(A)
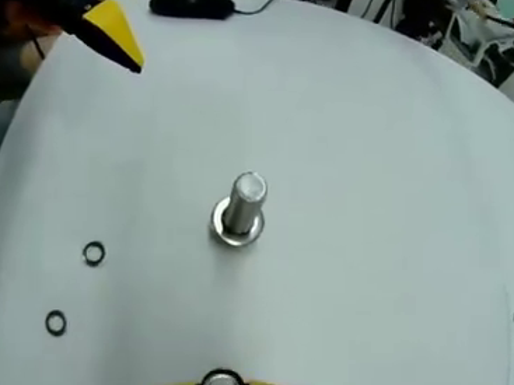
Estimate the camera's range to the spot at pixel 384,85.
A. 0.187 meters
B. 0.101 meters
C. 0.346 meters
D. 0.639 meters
C
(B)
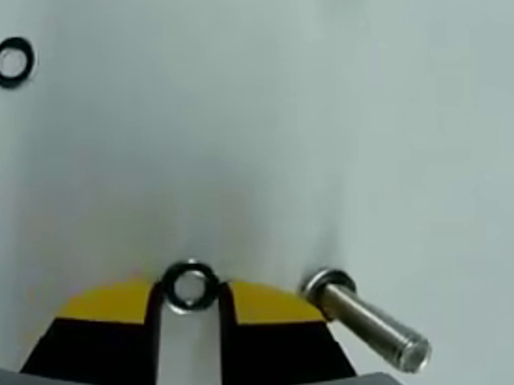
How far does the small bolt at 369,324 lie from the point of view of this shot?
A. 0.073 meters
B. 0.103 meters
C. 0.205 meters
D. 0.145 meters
B
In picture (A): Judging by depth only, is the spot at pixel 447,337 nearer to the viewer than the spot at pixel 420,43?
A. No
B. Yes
B
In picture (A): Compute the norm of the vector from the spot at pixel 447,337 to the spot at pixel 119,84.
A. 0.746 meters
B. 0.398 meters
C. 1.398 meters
B
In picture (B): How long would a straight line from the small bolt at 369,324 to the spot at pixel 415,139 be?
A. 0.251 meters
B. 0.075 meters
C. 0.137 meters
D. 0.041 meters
B
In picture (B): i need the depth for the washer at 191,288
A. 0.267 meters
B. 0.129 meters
B
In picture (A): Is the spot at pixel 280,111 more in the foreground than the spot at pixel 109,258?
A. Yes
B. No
B
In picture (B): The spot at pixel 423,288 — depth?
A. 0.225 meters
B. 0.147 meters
B
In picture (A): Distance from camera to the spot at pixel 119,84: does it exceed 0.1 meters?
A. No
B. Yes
B
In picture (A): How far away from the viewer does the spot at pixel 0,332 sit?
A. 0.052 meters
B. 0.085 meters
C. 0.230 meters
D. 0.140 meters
D
